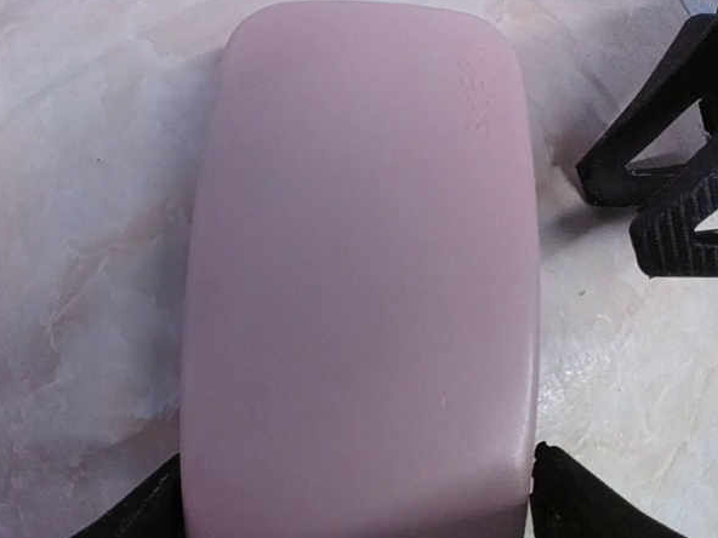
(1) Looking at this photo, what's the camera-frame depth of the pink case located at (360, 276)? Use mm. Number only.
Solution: 77
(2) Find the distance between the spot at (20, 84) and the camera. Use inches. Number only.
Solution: 4.2
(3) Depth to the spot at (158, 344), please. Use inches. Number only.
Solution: 4.0
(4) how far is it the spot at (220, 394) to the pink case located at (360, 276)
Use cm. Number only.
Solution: 3.3
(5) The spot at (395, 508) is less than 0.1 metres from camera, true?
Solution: Yes.
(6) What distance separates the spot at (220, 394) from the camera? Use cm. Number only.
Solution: 7.2
